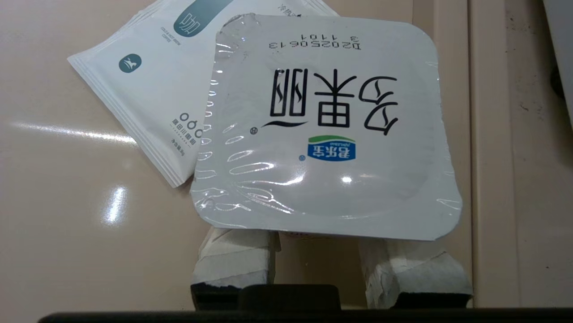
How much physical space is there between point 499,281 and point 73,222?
195 millimetres

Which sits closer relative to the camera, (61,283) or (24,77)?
(61,283)

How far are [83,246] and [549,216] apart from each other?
218 millimetres

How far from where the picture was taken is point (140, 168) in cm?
14.6

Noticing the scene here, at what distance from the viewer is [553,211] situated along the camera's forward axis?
134 mm

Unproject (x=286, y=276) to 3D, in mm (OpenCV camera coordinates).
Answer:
(0, 52, 131)

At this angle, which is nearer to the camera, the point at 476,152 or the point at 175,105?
the point at 476,152

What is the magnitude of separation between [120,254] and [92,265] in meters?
0.013

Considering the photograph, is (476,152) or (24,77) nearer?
(476,152)

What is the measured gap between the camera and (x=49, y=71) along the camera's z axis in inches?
6.50

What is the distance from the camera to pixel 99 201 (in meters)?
0.142

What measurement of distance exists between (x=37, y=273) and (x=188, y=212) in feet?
0.239

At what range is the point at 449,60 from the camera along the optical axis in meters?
0.128

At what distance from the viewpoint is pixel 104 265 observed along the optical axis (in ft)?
0.437

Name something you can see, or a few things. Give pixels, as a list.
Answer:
- square foil-lidded cup (326, 134)

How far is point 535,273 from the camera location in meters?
0.127

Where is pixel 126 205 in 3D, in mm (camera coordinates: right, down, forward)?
(-77, 21, 141)

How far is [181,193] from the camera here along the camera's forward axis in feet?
0.464
